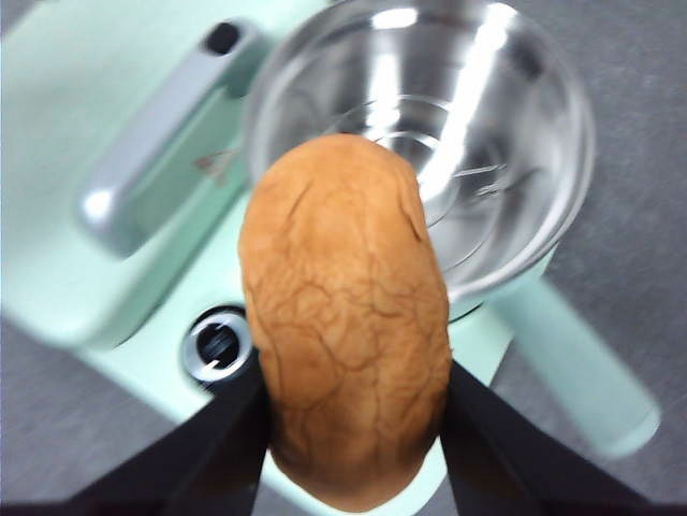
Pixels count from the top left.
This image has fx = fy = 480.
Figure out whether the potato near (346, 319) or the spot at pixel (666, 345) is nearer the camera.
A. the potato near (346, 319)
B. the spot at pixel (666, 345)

A

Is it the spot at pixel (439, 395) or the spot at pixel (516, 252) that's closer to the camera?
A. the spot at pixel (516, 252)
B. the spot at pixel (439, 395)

B

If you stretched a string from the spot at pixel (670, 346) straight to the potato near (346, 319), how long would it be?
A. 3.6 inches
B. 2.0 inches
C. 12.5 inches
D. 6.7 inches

C

